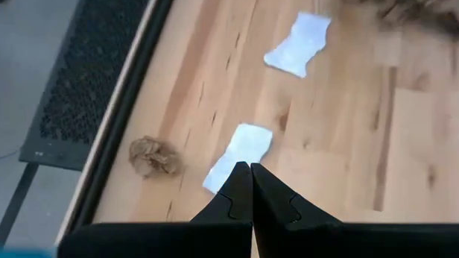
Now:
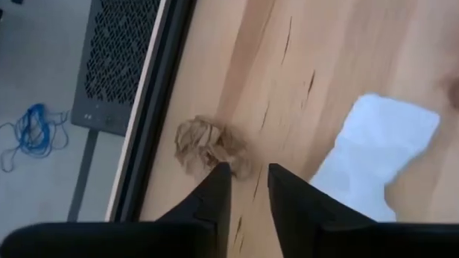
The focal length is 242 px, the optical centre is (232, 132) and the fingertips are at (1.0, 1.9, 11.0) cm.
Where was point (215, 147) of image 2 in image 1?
[156, 154]
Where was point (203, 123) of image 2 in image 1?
[149, 140]
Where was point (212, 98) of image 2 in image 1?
[155, 125]
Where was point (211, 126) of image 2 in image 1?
[154, 142]
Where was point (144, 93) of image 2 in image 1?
[110, 121]
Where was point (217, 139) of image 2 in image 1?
[157, 149]
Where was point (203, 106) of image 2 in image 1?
[149, 131]
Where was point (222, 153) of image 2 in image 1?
[160, 158]
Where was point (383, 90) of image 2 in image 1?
[250, 121]
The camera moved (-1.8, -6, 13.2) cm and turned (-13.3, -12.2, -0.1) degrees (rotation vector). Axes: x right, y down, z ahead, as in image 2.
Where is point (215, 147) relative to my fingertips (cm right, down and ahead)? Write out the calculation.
In image 1: (156, 154)
Lens distortion: small
Without the rotation = (156, 154) rotated by (13.3, 12.2, 0.1) degrees = (210, 97)
Disparity in y = 97 - 147 = -50 px
Pixels from centre = 97 - 132 = -35 px
Depth = (focal length * move down - pixels from centre * move ahead) / disparity = (242 * (-6) - (-35) * 13.2) / (-50) = (-1452 - (-462)) / (-50) = -990 / (-50) = 19.8 cm
Right of the camera = (x - centre x) * depth / focal length = (215 - 232) * 19.8 / 242 = -1.4 cm
Down from the camera = (y - centre y) * depth / focal length = (147 - 132) * 19.8 / 242 = 1.2 cm
From the fingertips = (right, down, depth) - fingertips = (-1.4, 1.2, 19.8) - (1.0, 1.9, 11.0) = (-2.4, -0.7, 8.8) cm
Between the fingers? no
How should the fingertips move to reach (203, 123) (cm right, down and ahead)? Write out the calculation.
In image 1: (149, 140)
Lens distortion: small
Without the rotation = (149, 140) rotated by (13.3, 12.2, 0.1) degrees = (203, 84)
Disparity in y = 84 - 123 = -39 px
Pixels from centre = 84 - 132 = -48 px
Depth = (focal length * move down - pixels from centre * move ahead) / disparity = (242 * (-6) - (-48) * 13.2) / (-39) = (-1452 - (-633.6)) / (-39) = -818.4 / (-39) = 21.0 cm
Right of the camera = (x - centre x) * depth / focal length = (203 - 232) * 21.0 / 242 = -2.5 cm
Down from the camera = (y - centre y) * depth / focal length = (123 - 132) * 21.0 / 242 = -0.8 cm
From the fingertips = (right, down, depth) - fingertips = (-2.5, -0.8, 21.0) - (1.0, 1.9, 11.0) = (-3.5, -2.7, 10.0) cm
Between the fingers? no
